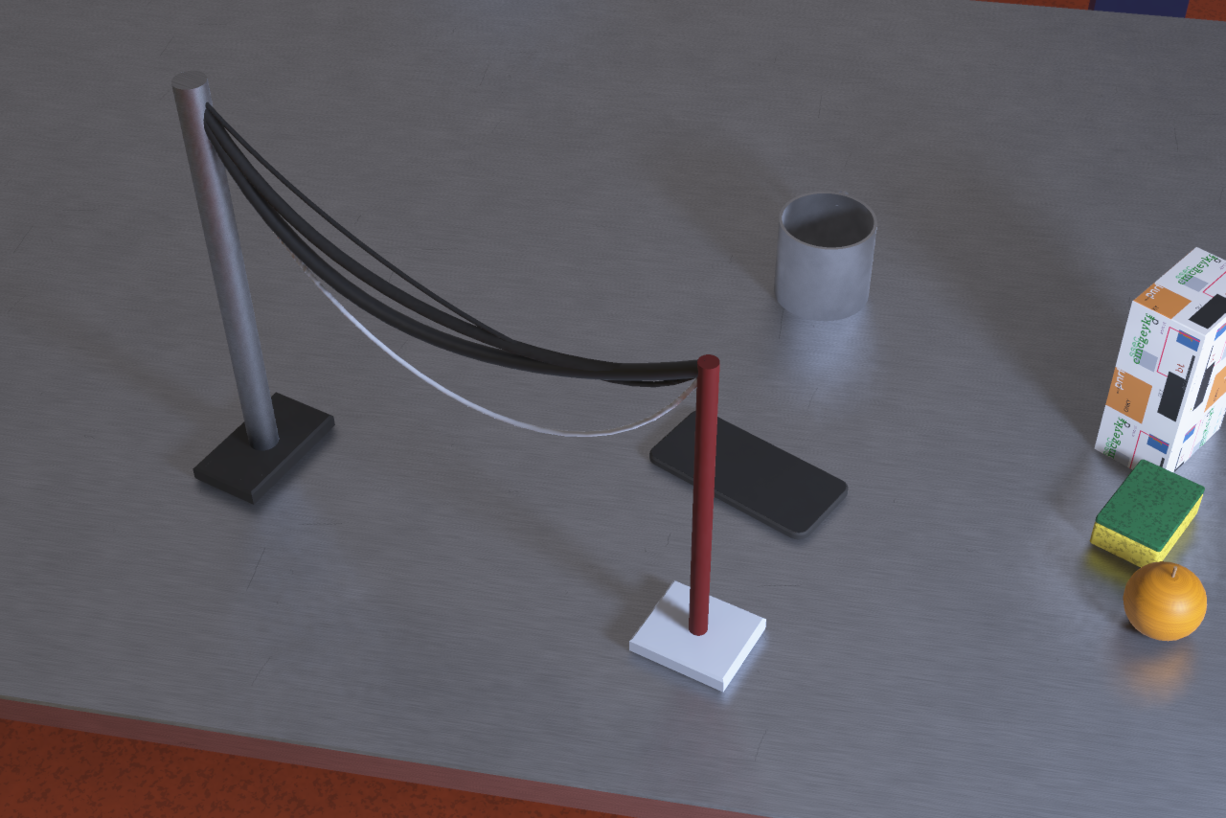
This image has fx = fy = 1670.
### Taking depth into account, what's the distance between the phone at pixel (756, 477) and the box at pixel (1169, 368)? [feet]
1.1

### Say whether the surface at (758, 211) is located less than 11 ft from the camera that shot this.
Yes.

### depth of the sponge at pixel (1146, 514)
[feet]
4.4

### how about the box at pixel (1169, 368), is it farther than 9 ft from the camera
No.

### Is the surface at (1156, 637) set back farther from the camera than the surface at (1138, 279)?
No.

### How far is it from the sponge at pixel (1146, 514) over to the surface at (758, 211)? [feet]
1.8

